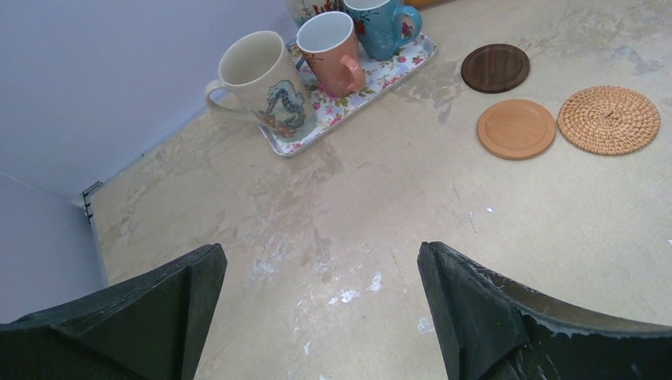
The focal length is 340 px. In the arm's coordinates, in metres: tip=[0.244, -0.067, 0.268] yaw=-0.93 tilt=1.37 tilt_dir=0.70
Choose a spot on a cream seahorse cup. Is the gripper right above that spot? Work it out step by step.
Cream seahorse cup: at (260, 78)
Where the gripper would land: (405, 333)
Gap right in the picture ~ -0.124 m
Gap up in the picture ~ 0.267 m
Picture right, in the arm's axes = (cos(yaw), sin(yaw)) = (cos(-0.93), sin(-0.93)) = (0.598, -0.802)
Picture up, in the arm's axes = (-sin(yaw), cos(yaw)) = (0.802, 0.598)
Move = gap right * picture right + gap up * picture up = -0.124 * (0.598, -0.802) + 0.267 * (0.802, 0.598) = (0.140, 0.259) m
New position = tip + move = (0.244, -0.067) + (0.140, 0.259) = (0.384, 0.192) m
Length of the move = sqrt(0.140**2 + 0.259**2) = 0.294 m
Lined up (within 0.02 m)? 0.294 >= 0.02, so no
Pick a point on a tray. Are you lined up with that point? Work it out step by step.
Tray: at (334, 108)
Where the gripper would land: (405, 333)
Gap right in the picture ~ -0.076 m
Gap up in the picture ~ 0.328 m
Picture right, in the arm's axes = (cos(yaw), sin(yaw)) = (cos(-0.93), sin(-0.93)) = (0.598, -0.802)
Picture up, in the arm's axes = (-sin(yaw), cos(yaw)) = (0.802, 0.598)
Move = gap right * picture right + gap up * picture up = -0.076 * (0.598, -0.802) + 0.328 * (0.802, 0.598) = (0.218, 0.257) m
New position = tip + move = (0.244, -0.067) + (0.218, 0.257) = (0.462, 0.190) m
Length of the move = sqrt(0.218**2 + 0.257**2) = 0.337 m
Lined up (within 0.02 m)? 0.337 >= 0.02, so no
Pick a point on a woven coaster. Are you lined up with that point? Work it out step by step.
Woven coaster: at (609, 116)
Where the gripper would land: (405, 333)
Gap right in the picture ~ 0.264 m
Gap up in the picture ~ 0.224 m
Picture right, in the arm's axes = (cos(yaw), sin(yaw)) = (cos(-0.93), sin(-0.93)) = (0.598, -0.802)
Picture up, in the arm's axes = (-sin(yaw), cos(yaw)) = (0.802, 0.598)
Move = gap right * picture right + gap up * picture up = 0.264 * (0.598, -0.802) + 0.224 * (0.802, 0.598) = (0.338, -0.078) m
New position = tip + move = (0.244, -0.067) + (0.338, -0.078) = (0.582, -0.145) m
Length of the move = sqrt(0.338**2 + (-0.078)**2) = 0.347 m
Lined up (within 0.02 m)? 0.347 >= 0.02, so no
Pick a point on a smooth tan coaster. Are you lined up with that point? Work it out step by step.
Smooth tan coaster: at (517, 123)
Where the gripper would land: (405, 333)
Gap right in the picture ~ 0.166 m
Gap up in the picture ~ 0.238 m
Picture right, in the arm's axes = (cos(yaw), sin(yaw)) = (cos(-0.93), sin(-0.93)) = (0.598, -0.802)
Picture up, in the arm's axes = (-sin(yaw), cos(yaw)) = (0.802, 0.598)
Move = gap right * picture right + gap up * picture up = 0.166 * (0.598, -0.802) + 0.238 * (0.802, 0.598) = (0.290, 0.009) m
New position = tip + move = (0.244, -0.067) + (0.290, 0.009) = (0.534, -0.058) m
Length of the move = sqrt(0.290**2 + 0.009**2) = 0.290 m
Lined up (within 0.02 m)? 0.290 >= 0.02, so no
